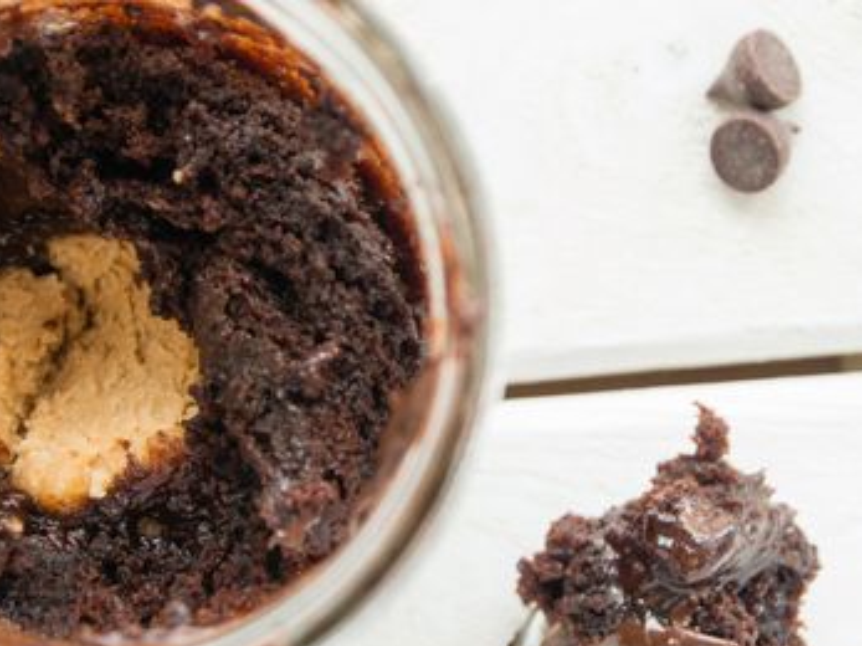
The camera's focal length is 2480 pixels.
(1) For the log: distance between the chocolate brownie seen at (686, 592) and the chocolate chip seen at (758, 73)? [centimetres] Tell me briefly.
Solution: Around 6.6 centimetres.
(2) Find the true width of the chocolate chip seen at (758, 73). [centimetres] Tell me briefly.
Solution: 1.0 centimetres wide.
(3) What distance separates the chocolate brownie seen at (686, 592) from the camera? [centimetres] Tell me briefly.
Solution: Somewhere near 28.6 centimetres.
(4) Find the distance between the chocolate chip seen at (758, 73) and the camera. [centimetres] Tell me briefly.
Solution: The chocolate chip seen at (758, 73) sits about 30.4 centimetres away.
